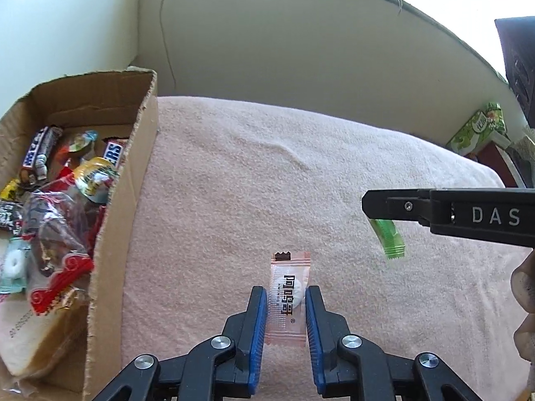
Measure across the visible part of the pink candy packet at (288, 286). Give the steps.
Real size ≈ 4.8 cm
Opposite edges: (285, 345), (290, 252)
Size in the image = √((290 − 285)² + (345 − 252)²) = 93 px
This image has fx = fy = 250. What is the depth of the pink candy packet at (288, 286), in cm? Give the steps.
Distance = focal length × real size ÷ size in the image = 250 × 4.8 ÷ 93 = 12.9 cm
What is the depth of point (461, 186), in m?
0.317
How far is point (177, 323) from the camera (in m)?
0.145
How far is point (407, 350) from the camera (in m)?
0.178
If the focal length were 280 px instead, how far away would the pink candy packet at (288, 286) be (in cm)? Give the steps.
Distance = focal length × real size ÷ size in the image = 280 × 4.8 ÷ 93 = 14.5 cm
